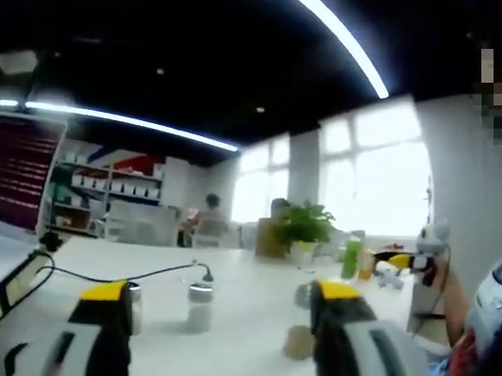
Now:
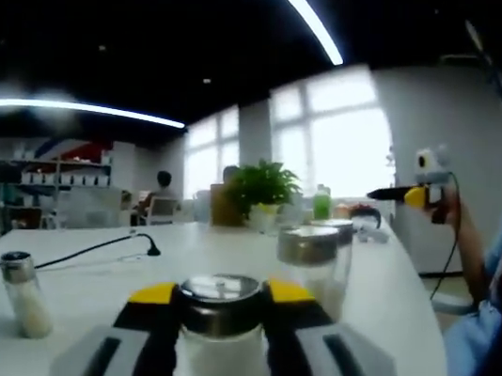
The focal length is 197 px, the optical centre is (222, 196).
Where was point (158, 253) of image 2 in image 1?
[211, 279]
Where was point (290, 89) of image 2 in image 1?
[340, 121]
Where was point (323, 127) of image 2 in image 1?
[368, 161]
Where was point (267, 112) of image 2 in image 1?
[317, 143]
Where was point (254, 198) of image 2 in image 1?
[296, 235]
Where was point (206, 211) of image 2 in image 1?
[252, 240]
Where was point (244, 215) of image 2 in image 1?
[286, 248]
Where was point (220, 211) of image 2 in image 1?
[264, 243]
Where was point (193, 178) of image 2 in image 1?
[241, 200]
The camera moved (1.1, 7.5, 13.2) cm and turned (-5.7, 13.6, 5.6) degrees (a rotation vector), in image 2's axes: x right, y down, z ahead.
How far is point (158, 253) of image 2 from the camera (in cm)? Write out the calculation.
Match in image 1: (211, 279)
Lens distortion: too large to triangulate
Depth by eye ≈ 48.9 cm
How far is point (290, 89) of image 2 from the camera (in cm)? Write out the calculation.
Match in image 1: (340, 121)
Lens distortion: too large to triangulate
Depth by eye ≈ 255.1 cm
